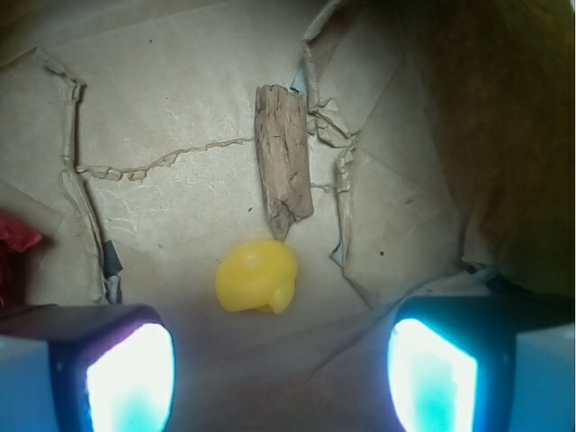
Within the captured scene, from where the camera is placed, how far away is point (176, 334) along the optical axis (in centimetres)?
13.6

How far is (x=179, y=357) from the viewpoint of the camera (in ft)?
0.444

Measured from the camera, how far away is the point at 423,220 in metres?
0.145

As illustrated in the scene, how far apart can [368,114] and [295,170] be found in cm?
5.0

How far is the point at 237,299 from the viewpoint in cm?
12.0

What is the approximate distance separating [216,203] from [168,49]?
0.257 feet

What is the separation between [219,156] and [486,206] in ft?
0.417

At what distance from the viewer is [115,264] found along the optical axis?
13.6cm

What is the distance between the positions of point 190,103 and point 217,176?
0.123 ft

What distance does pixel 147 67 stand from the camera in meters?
0.138

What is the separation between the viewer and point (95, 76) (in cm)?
13.6

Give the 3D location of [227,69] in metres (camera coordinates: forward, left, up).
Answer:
(0.140, 0.022, 0.072)

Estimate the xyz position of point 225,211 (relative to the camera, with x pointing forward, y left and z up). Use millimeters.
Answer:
(140, 23, 4)

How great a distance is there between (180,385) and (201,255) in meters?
0.062

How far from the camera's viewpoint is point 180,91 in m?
0.139

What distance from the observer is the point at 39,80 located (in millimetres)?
133

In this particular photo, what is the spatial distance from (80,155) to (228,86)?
77mm

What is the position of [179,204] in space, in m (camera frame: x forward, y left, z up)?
(0.139, 0.044, 0.007)
